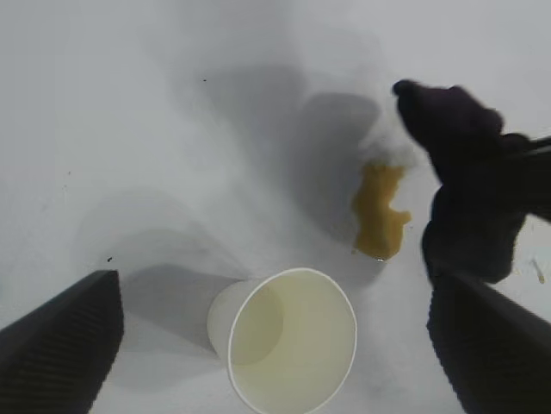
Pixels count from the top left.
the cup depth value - 29 centimetres
